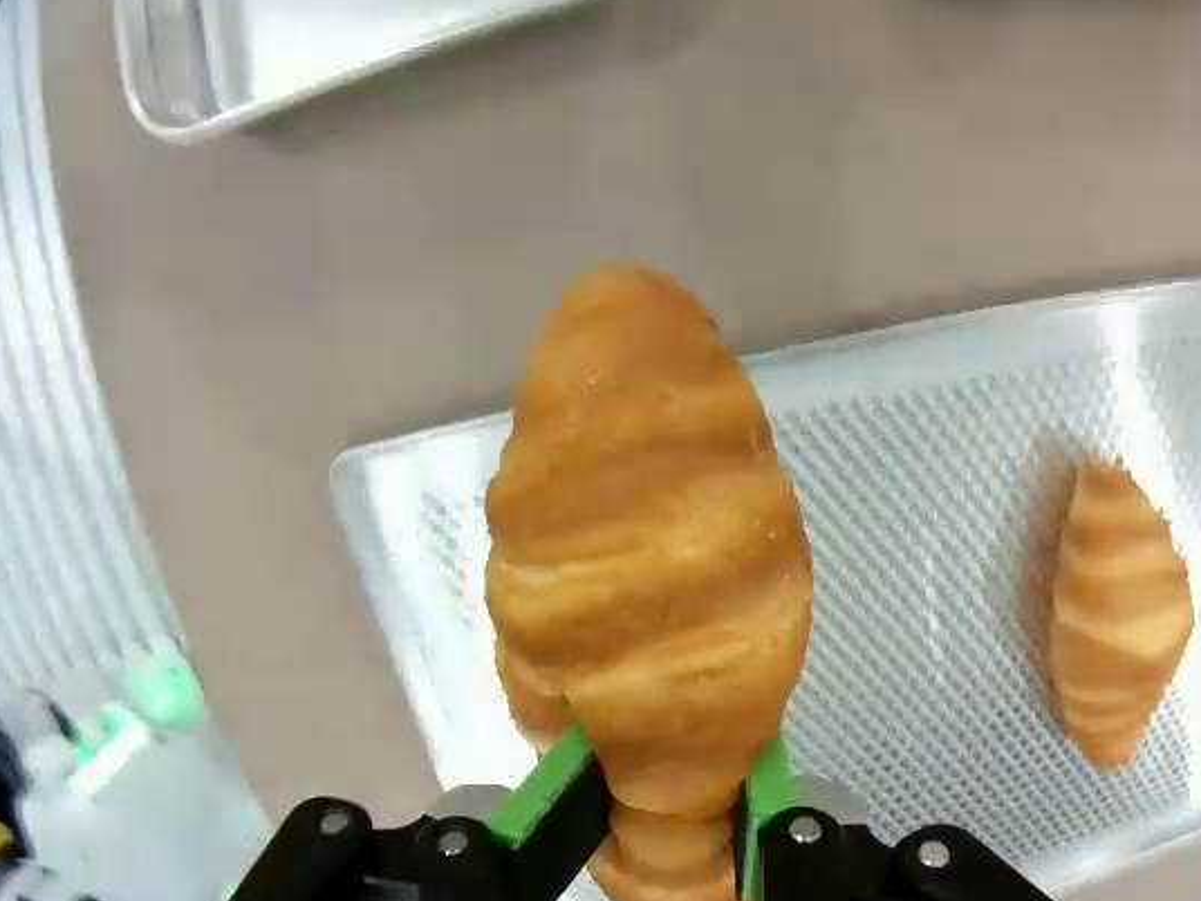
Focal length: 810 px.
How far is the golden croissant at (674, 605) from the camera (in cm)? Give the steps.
True size ≈ 4.9 cm
Endpoints: (489, 605), (810, 605)
Apparent size = 810 - 489 = 321 px
Depth = focal length · true size / apparent size = 810 · 4.9 / 321 = 12.4 cm
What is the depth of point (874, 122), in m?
0.275
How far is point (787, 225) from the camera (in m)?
0.286
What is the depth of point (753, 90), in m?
0.271
